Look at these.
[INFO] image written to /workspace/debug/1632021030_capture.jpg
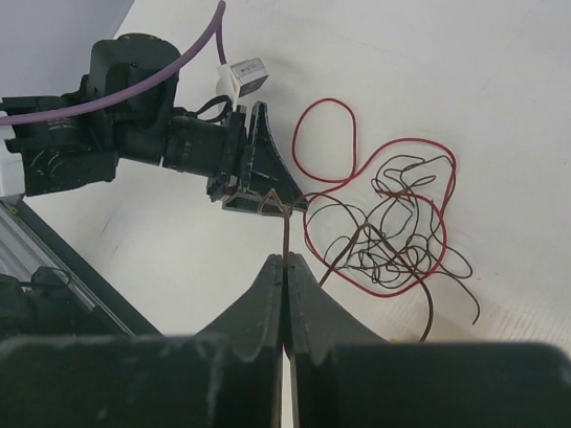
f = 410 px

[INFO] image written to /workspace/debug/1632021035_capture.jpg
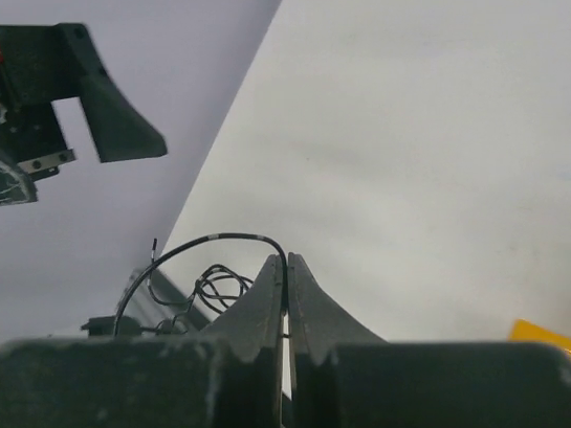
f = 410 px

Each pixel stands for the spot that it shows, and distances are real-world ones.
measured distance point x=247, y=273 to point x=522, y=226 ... 35.0 centimetres.
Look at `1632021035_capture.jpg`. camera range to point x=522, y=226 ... 33.7 centimetres.
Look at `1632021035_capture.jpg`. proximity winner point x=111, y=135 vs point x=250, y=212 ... Point x=111, y=135.
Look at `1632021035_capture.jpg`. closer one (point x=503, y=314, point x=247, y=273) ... Point x=503, y=314.
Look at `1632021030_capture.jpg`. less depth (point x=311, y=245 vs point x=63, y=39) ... Point x=311, y=245.
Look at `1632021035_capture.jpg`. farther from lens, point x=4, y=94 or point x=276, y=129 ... Point x=276, y=129.
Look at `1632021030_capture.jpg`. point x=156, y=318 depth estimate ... 53.8 centimetres.
